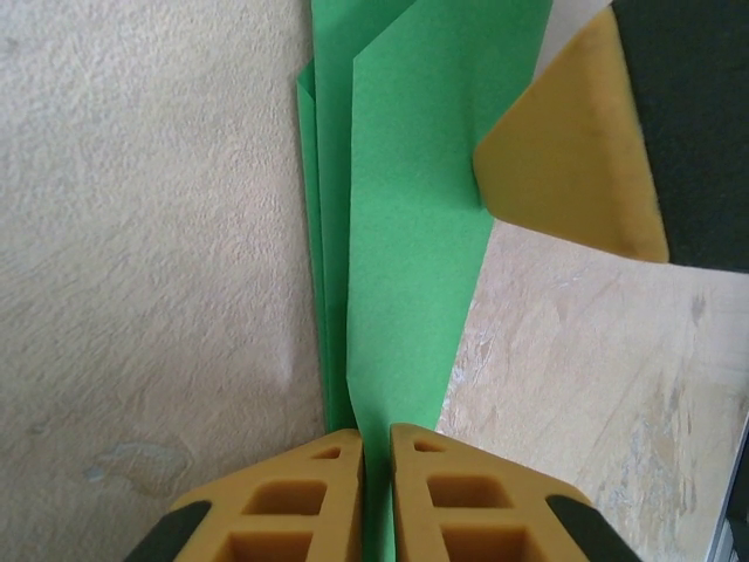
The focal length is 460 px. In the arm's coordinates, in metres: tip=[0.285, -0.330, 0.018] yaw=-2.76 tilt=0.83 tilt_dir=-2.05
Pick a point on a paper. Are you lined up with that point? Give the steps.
Paper: pixel (414, 81)
Going straight down, the gripper lands at: (373, 444)
Gap right in the image ≈ 0.005 m
Gap up in the image ≈ 0.076 m
Image right, in the arm's axes = (cos(yaw), sin(yaw)) = (cos(-2.76), sin(-2.76)) = (-0.928, -0.372)
Image up, in the arm's axes = (-sin(yaw), cos(yaw)) = (0.372, -0.928)
Move = gap right × image right + gap up × image up = 0.005 × (-0.928, -0.372) + 0.076 × (0.372, -0.928) = (0.024, -0.072) m
Target = tip + move = (0.285, -0.330) + (0.024, -0.072) = (0.309, -0.402) m
Distance to move = √(0.024² + (-0.072)²) = 0.076 m
Lined up (within 0.02 m)? 0.076 ≥ 0.02, so no
